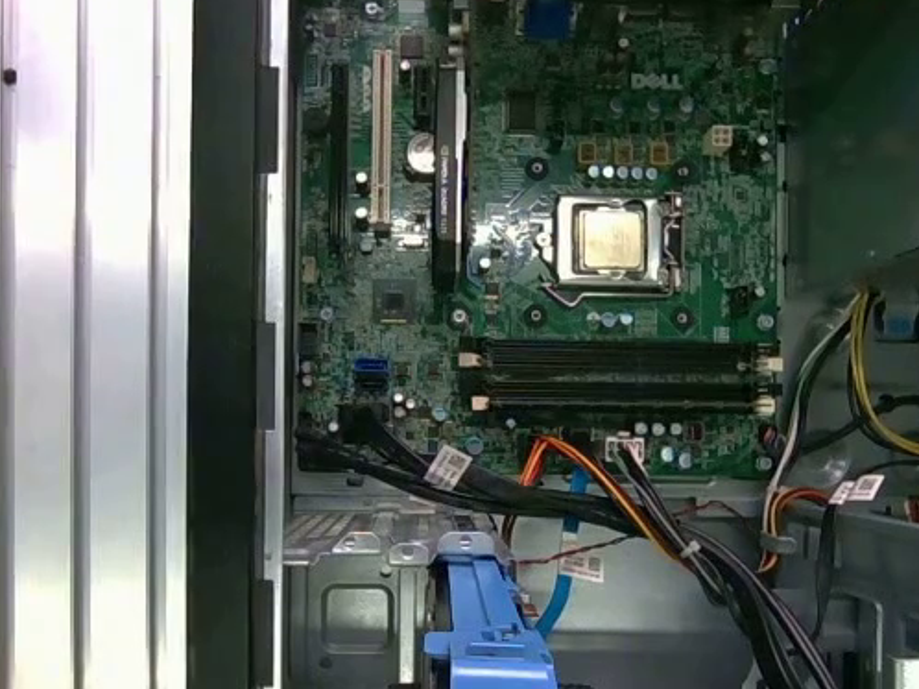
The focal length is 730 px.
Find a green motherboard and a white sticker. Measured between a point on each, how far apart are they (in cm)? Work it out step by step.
Green motherboard: pixel (539, 213), depth: about 37.1 cm
White sticker: pixel (449, 464), depth: about 29.8 cm
Offset in the image plane: about 13.3 cm
Depth offset = 37.1 - 29.8 = 7.3 cm
Straight-line distance = sqrt(offset in the image plane^2 + depth offset^2) = sqrt(13.3^2 + 7.3^2) = 15.2 cm
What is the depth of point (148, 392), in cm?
38.5
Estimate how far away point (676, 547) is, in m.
0.318
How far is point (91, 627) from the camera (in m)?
0.383
